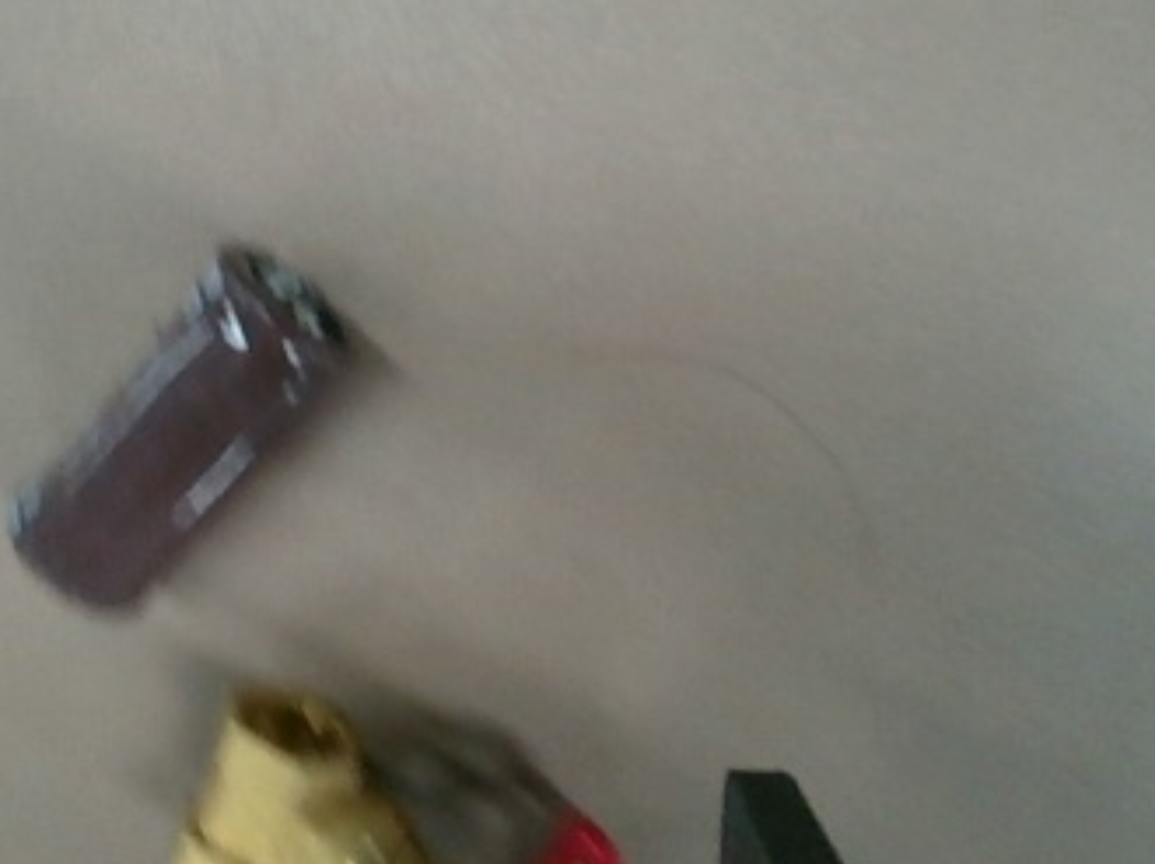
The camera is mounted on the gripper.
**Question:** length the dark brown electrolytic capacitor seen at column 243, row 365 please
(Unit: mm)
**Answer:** 66

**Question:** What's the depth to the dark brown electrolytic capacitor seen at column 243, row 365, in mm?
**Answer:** 222

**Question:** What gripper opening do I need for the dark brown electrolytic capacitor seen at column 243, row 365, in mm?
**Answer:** 25

